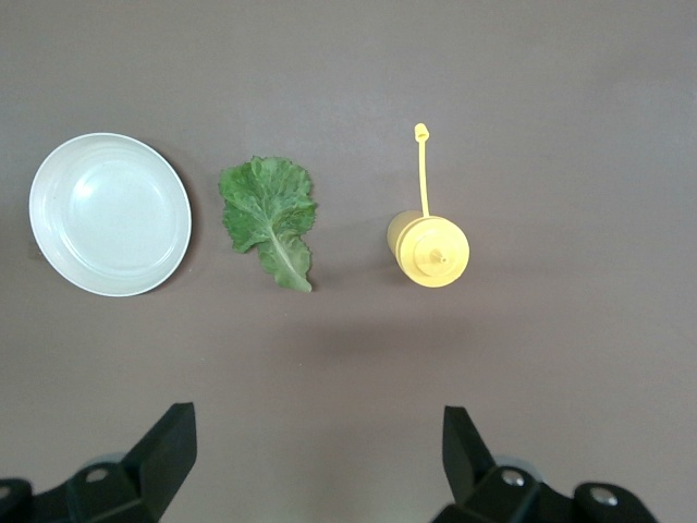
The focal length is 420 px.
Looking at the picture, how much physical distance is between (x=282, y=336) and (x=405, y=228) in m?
0.251

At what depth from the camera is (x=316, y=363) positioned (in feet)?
1.851

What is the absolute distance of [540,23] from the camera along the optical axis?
0.490 m

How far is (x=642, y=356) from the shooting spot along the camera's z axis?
557 millimetres

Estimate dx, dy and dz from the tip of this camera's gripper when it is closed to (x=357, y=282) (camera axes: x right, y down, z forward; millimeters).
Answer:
(19, -35, 382)

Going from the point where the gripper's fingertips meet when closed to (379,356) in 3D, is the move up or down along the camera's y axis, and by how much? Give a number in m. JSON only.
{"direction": "down", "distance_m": 0.065}

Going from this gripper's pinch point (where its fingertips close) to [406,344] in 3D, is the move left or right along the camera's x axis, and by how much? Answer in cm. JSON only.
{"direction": "right", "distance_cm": 8.4}

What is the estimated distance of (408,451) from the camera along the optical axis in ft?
1.915

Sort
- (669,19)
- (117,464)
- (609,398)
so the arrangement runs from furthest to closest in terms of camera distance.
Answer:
(609,398), (669,19), (117,464)

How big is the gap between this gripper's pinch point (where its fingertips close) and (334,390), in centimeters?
42.2

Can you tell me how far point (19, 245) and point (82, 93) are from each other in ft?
0.703

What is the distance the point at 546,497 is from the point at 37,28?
67.0cm

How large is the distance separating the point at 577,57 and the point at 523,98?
0.255 ft

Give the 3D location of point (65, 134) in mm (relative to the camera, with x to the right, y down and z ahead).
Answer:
(-355, -160, 519)

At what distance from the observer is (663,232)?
52.9 cm

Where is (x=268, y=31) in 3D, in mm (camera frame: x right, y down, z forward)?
(-98, -275, 496)

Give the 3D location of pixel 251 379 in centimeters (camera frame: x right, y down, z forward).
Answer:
(-13.6, 15.8, 57.0)

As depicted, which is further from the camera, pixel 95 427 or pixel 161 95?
pixel 95 427

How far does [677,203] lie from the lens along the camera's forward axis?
523 mm

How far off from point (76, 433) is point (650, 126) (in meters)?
0.856

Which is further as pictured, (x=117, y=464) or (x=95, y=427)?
(x=95, y=427)

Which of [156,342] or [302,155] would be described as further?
[156,342]

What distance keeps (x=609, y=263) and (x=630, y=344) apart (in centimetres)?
11.7

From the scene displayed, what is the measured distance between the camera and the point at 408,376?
1.855 ft

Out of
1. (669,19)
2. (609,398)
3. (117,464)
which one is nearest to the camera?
(117,464)

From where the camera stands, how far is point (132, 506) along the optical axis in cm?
9.2

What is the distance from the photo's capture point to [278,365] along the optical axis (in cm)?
56.5
